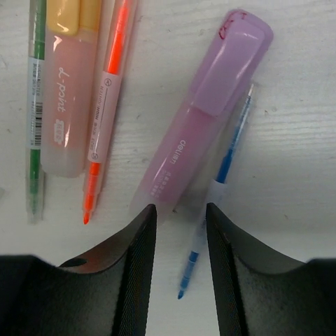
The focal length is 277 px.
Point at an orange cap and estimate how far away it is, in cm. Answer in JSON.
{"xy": [64, 15], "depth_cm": 12.0}
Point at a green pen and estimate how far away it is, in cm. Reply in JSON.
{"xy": [37, 105], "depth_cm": 14.5}
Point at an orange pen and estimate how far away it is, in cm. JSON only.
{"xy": [106, 113], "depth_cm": 14.3}
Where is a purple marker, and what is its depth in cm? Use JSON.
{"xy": [199, 133], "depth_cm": 13.7}
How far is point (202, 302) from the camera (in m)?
0.19
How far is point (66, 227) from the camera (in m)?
0.18
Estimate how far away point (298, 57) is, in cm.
13.1
